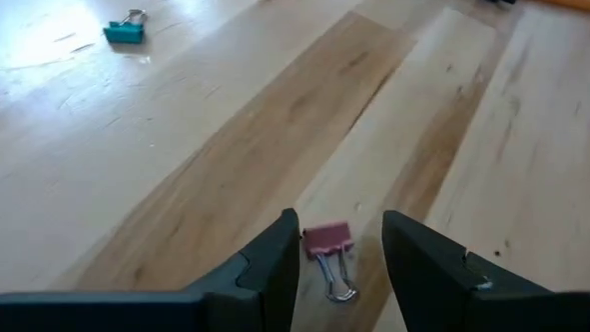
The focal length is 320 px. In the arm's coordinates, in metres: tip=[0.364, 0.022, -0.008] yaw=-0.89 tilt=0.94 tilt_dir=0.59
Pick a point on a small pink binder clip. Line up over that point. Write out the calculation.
Small pink binder clip: at (328, 241)
Spot straight below the gripper: (343, 234)
Gap right in the image ~ -0.005 m
Gap up in the image ~ -0.003 m
Image right, in the arm's axes = (cos(yaw), sin(yaw)) = (cos(-0.89), sin(-0.89)) = (0.629, -0.777)
Image up, in the arm's axes = (-sin(yaw), cos(yaw)) = (0.777, 0.629)
Move = gap right * image right + gap up * image up = -0.005 * (0.629, -0.777) + (-0.003) * (0.777, 0.629) = (-0.005, 0.002) m
New position = tip + move = (0.364, 0.022) + (-0.005, 0.002) = (0.359, 0.024) m
Distance to move = sqrt((-0.005)**2 + 0.002**2) = 0.005 m
Lined up already (within 0.02 m)? 0.005 < 0.02, so yes
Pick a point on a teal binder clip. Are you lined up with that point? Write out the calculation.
Teal binder clip: at (123, 28)
Spot straight below the gripper: (343, 234)
Gap right in the image ~ -0.101 m
Gap up in the image ~ 0.092 m
Image right, in the arm's axes = (cos(yaw), sin(yaw)) = (cos(-0.89), sin(-0.89)) = (0.629, -0.777)
Image up, in the arm's axes = (-sin(yaw), cos(yaw)) = (0.777, 0.629)
Move = gap right * image right + gap up * image up = -0.101 * (0.629, -0.777) + 0.092 * (0.777, 0.629) = (0.008, 0.136) m
New position = tip + move = (0.364, 0.022) + (0.008, 0.136) = (0.372, 0.158) m
Distance to move = sqrt(0.008**2 + 0.136**2) = 0.136 m
Lined up (within 0.02 m)? 0.136 >= 0.02, so no
